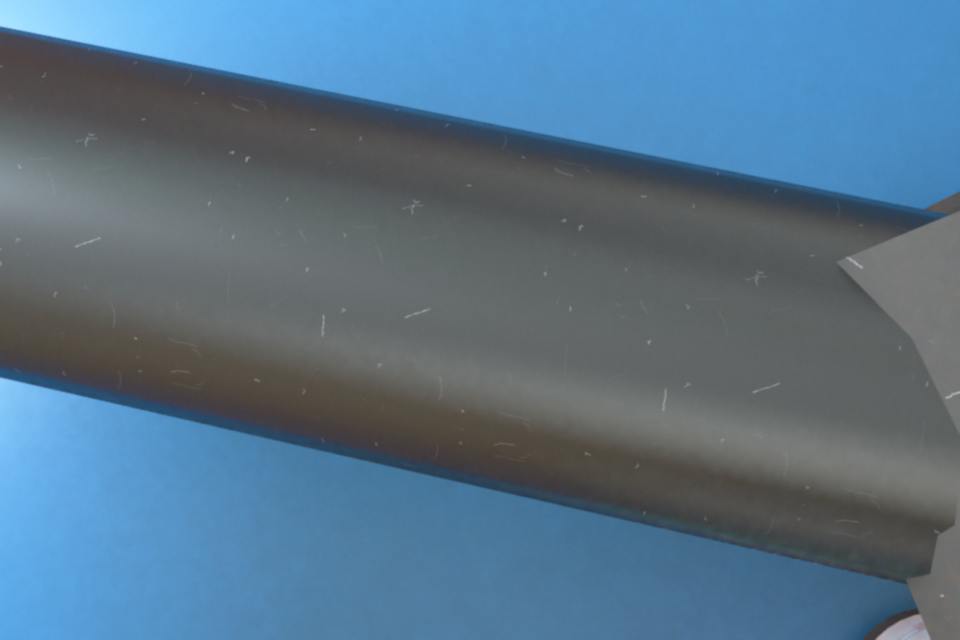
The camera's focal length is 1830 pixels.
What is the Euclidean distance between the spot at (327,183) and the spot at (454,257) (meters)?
0.026 m

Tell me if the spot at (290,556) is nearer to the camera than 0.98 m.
yes

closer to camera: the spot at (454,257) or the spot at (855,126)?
the spot at (454,257)

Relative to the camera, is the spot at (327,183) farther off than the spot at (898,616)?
no

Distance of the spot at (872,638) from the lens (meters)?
0.605 m

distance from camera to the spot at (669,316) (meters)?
0.301 m

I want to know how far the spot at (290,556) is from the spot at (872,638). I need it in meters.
0.195 m

